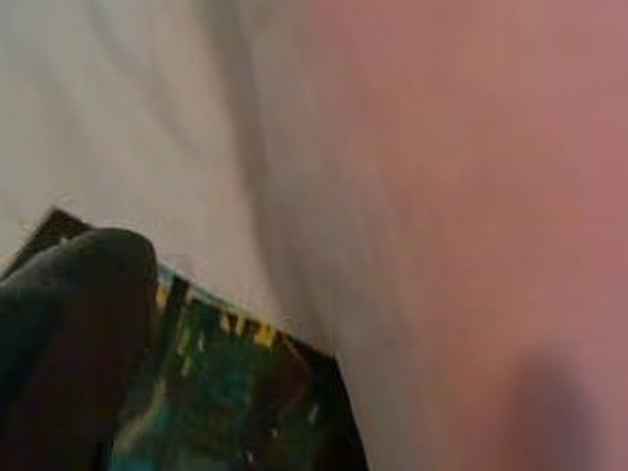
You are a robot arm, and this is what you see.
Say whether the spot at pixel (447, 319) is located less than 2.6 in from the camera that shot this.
no

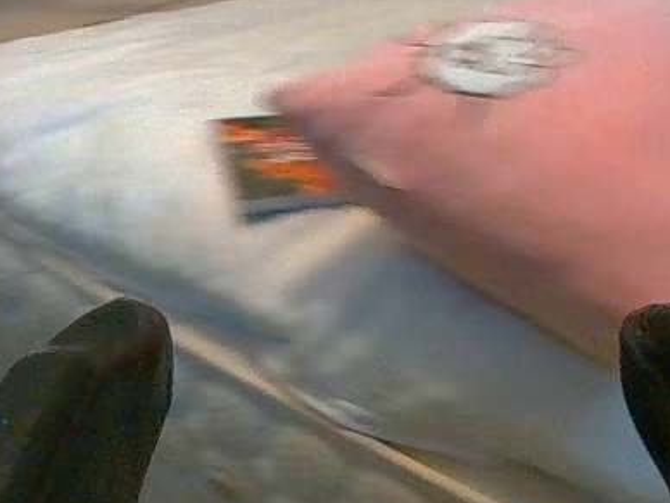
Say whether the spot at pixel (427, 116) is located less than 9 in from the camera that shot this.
no

